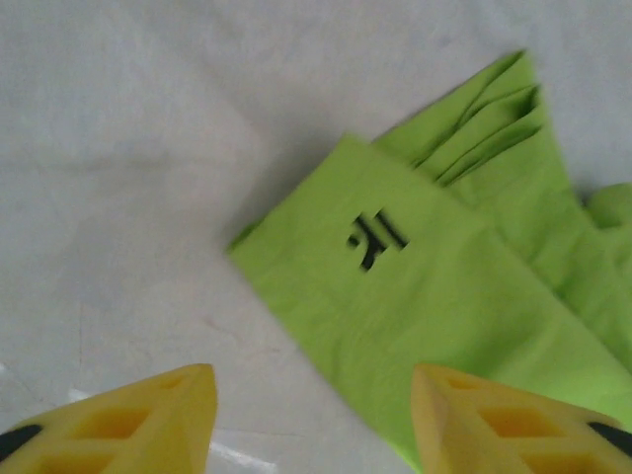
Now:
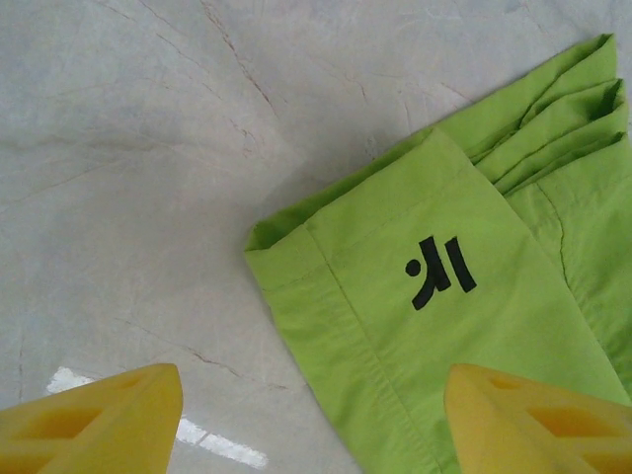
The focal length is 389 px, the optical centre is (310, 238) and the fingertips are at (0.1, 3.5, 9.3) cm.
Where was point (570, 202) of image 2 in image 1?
[503, 187]
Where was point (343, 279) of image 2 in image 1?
[300, 263]
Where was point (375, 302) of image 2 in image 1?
[331, 273]
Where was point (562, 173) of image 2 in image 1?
[492, 163]
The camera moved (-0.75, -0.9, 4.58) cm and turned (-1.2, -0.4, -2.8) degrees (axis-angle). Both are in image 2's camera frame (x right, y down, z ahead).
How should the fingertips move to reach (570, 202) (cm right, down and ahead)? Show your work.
In image 1: (503, 187)
Lens distortion: small
Corrected for the turn = (503, 187) rotated by (1.2, 0.4, 2.8) degrees = (509, 188)
Disparity in x = 509 - 570 = -61 px
Pixels from centre = 509 - 310 = 199 px
Depth = (focal length * move right - pixels from centre * move ahead) / disparity = (389 * (-0.75) - 199 * 4.58) / (-61) = (-291.75 - 911.42) / (-61) = -1203.17 / (-61) = 19.7 cm
Right of the camera = (x - centre x) * depth / focal length = (570 - 310) * 19.7 / 389 = 13.2 cm
Down from the camera = (y - centre y) * depth / focal length = (202 - 238) * 19.7 / 389 = -1.8 cm
Offset = (right, down, depth) - fingertips = (13.2, -1.8, 19.7) - (0.1, 3.5, 9.3) = (13.1, -5.3, 10.4) cm
Between the fingers? no
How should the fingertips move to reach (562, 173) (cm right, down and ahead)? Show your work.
In image 1: (492, 163)
Lens distortion: small
Corrected for the turn = (492, 163) rotated by (1.2, 0.4, 2.8) degrees = (500, 163)
Disparity in x = 500 - 562 = -62 px
Pixels from centre = 500 - 310 = 190 px
Depth = (focal length * move right - pixels from centre * move ahead) / disparity = (389 * (-0.75) - 190 * 4.58) / (-62) = (-291.75 - 870.2) / (-62) = -1161.95 / (-62) = 18.7 cm
Right of the camera: about 12.3 cm
Down from the camera: about -3.2 cm
Offset = (right, down, depth) - fingertips = (12.3, -3.2, 18.7) - (0.1, 3.5, 9.3) = (12.2, -6.7, 9.4) cm
Between the fingers? no
